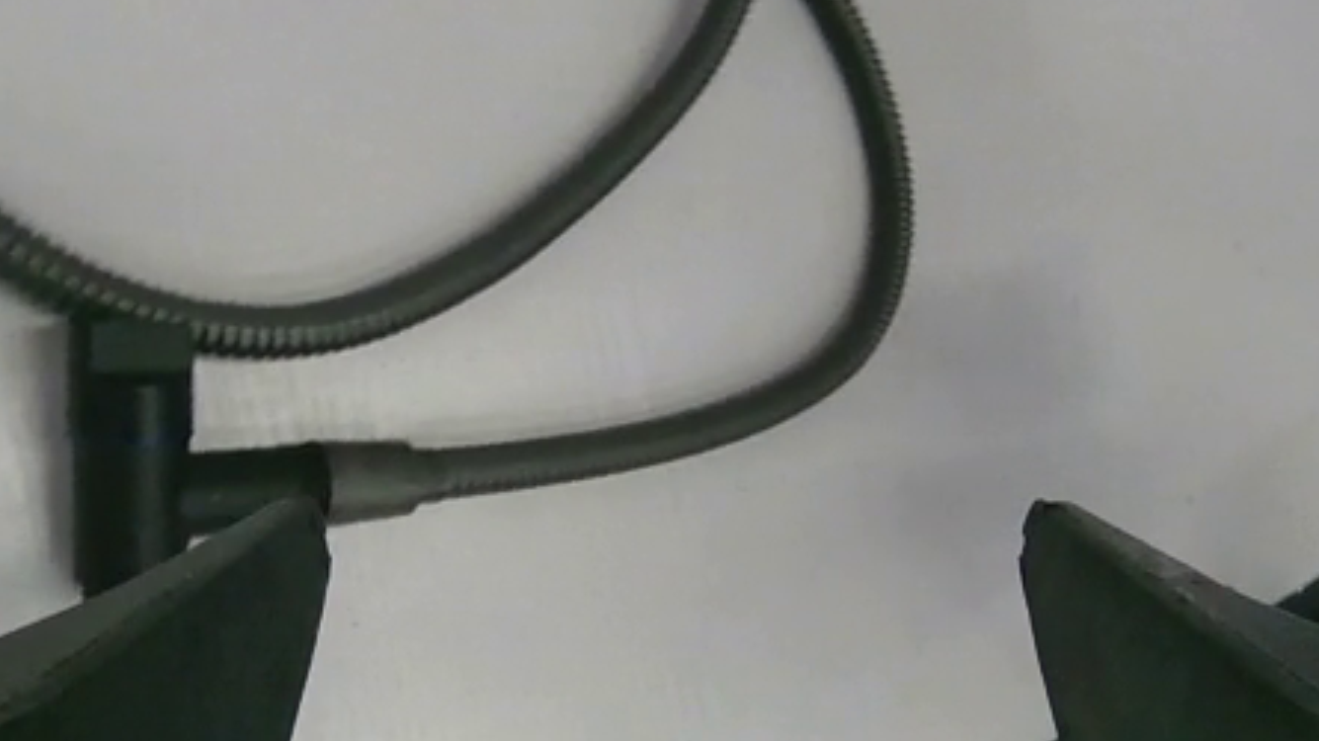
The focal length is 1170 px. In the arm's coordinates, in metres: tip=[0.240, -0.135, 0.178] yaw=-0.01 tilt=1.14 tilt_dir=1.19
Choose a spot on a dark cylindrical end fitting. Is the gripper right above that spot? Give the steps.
Dark cylindrical end fitting: pixel (128, 366)
Where the gripper would land: (249, 530)
Gap right in the picture ≈ -0.035 m
Gap up in the picture ≈ 0.034 m
Picture right, in the arm's axes = (cos(yaw), sin(yaw)) = (cos(-0.01), sin(-0.01)) = (1.000, -0.010)
Picture up, in the arm's axes = (-sin(yaw), cos(yaw)) = (0.010, 1.000)
Move = gap right × picture right + gap up × picture up = -0.035 × (1.000, -0.010) + 0.034 × (0.010, 1.000) = (-0.035, 0.034) m
New position = tip + move = (0.240, -0.135) + (-0.035, 0.034) = (0.205, -0.101) m
Length of the move = √((-0.035)² + 0.034²) = 0.049 m
Lined up (within 0.02 m)? 0.049 ≥ 0.02, so no
